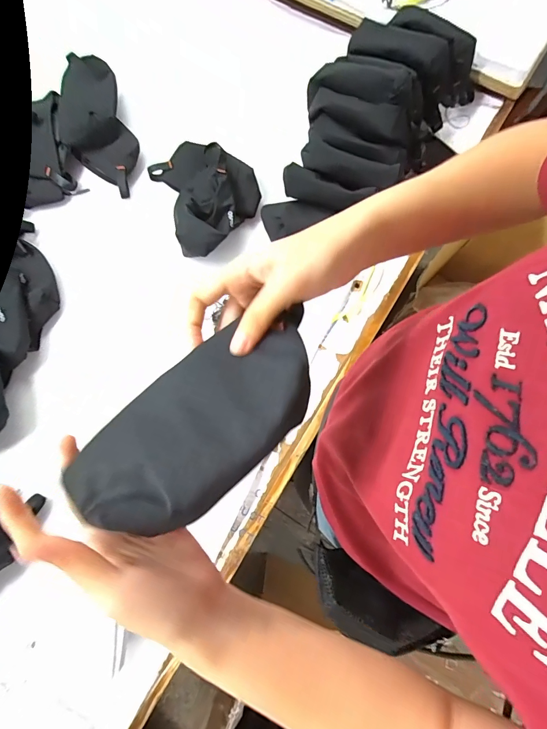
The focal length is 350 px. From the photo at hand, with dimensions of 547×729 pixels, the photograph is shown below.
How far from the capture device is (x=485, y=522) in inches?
6.69

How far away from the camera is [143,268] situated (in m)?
0.659

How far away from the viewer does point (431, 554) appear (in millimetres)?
194

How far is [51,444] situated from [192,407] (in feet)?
1.665

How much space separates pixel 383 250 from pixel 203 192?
42.7cm

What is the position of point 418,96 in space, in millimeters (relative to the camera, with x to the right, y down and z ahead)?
(236, -437, 574)

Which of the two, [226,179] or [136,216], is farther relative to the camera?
[136,216]

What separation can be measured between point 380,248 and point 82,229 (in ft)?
2.020

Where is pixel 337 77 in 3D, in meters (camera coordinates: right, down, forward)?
(0.103, -0.462, 0.567)

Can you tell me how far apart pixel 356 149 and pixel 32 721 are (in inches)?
37.03

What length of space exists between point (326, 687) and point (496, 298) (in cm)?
28.2

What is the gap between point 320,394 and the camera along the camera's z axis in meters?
0.575

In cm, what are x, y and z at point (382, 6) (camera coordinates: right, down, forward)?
(20.3, -66.8, 65.5)

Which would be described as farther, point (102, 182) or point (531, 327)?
point (102, 182)

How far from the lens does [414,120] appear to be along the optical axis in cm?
58.9

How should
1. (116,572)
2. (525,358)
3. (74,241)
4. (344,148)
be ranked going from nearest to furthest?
1. (525,358)
2. (116,572)
3. (344,148)
4. (74,241)

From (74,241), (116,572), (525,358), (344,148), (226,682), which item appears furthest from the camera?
(74,241)

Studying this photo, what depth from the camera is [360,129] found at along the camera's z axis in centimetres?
57.0

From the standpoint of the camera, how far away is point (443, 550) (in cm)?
18.6

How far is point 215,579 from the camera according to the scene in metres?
0.245

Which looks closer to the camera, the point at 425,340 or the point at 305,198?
the point at 425,340

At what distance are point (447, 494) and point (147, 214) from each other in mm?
670

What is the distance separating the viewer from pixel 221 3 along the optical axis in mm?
794
